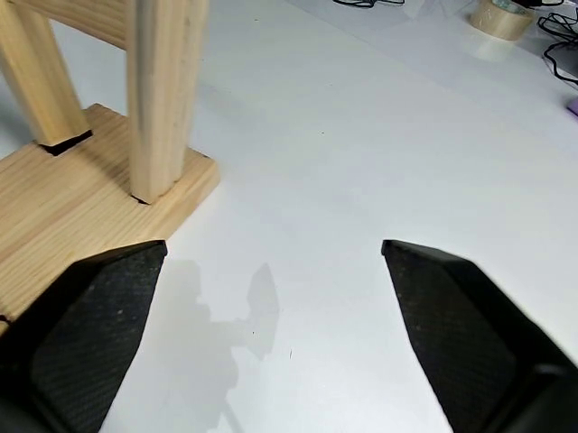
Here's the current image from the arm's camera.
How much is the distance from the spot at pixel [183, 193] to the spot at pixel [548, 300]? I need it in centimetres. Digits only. 30.7
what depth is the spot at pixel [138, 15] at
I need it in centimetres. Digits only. 12.0
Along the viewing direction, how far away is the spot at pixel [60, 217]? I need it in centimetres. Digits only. 18.7
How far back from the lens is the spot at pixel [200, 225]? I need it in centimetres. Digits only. 22.1
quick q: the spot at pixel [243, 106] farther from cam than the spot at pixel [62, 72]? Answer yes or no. Yes
